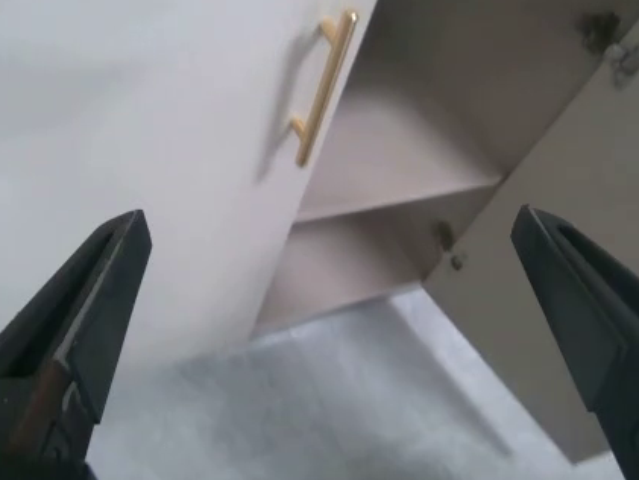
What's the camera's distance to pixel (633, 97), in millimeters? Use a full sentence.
From the viewpoint of this photo, pixel (633, 97) is 618 millimeters away.
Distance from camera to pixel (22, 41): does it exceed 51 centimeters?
No.
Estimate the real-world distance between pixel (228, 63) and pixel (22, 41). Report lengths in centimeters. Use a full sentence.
Between pixel (228, 63) and pixel (22, 41), the distance is 13.4 centimeters.
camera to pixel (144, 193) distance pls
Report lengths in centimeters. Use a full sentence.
The camera is separated from pixel (144, 193) by 42.9 centimeters.
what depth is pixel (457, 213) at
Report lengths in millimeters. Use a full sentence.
The z-distance from the camera to pixel (457, 213) is 897 millimeters.
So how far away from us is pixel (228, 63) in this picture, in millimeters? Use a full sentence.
The range from the camera to pixel (228, 63) is 361 millimeters.
